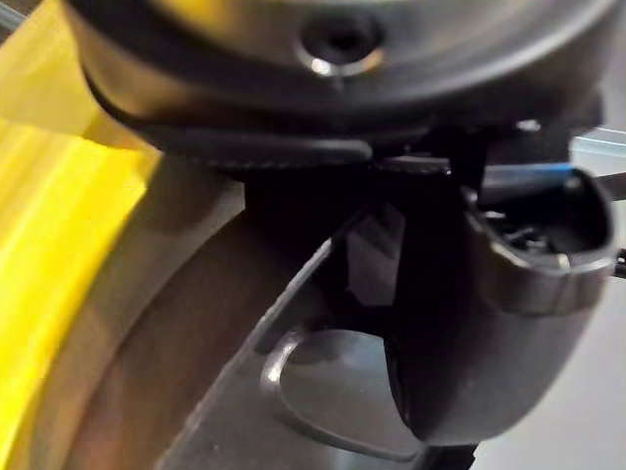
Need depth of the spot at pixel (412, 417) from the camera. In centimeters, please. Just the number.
6.8
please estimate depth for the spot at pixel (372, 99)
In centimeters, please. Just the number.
4.5
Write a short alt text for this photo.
A blurry close-up of black mechanical parts, with a bright yellow surface on the left and a pale grey one on the right.
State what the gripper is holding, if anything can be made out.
No held object can be clearly made out.
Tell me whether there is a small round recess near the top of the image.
Yes, there is.
